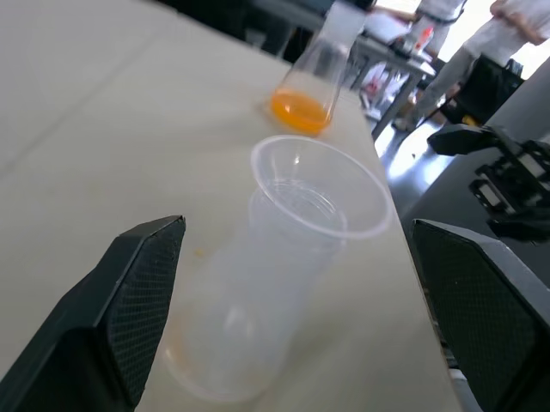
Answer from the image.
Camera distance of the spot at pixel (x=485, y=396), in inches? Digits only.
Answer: 2.7
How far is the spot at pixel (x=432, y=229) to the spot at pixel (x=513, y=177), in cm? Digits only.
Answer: 21.2
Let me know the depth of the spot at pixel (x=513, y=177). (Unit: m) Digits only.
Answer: 0.252
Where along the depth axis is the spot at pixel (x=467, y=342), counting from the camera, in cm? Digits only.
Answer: 7.4
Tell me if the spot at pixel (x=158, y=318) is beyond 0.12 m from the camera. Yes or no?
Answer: No.
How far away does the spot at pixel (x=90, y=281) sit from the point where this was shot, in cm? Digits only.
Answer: 6.3
